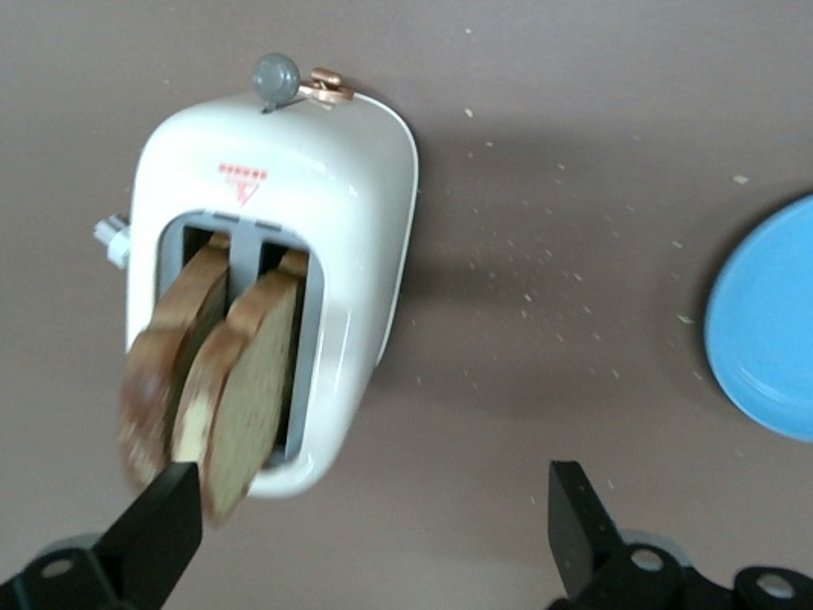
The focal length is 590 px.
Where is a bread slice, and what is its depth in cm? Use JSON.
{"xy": [189, 308], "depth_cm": 27.3}
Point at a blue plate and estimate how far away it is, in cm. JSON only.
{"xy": [800, 336], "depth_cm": 43.5}
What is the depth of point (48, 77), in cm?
45.0
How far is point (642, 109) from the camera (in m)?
0.406
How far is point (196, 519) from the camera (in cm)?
15.0
